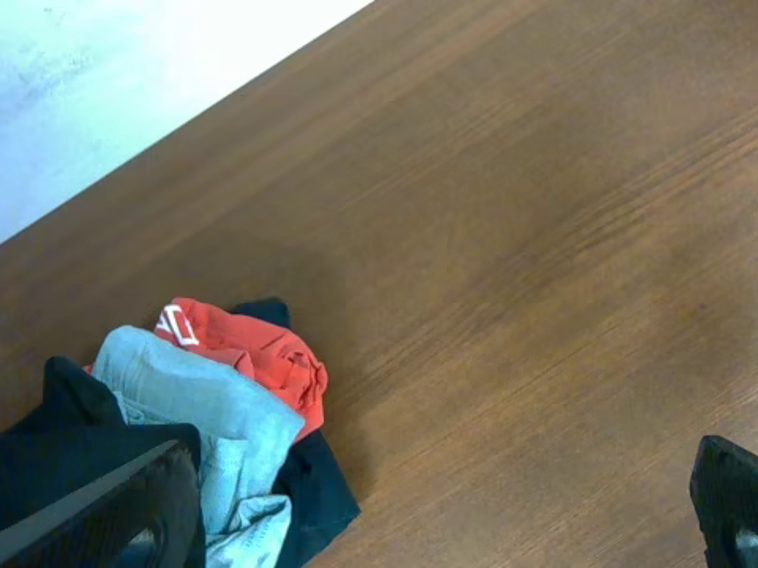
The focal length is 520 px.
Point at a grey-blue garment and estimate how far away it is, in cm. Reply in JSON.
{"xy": [174, 387], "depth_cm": 35.6}
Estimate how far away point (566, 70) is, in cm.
53.0
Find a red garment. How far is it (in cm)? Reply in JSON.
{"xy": [237, 340], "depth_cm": 43.7}
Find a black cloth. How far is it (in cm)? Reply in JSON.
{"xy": [311, 480], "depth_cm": 39.2}
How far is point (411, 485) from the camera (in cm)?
42.8
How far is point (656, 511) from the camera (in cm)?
38.6
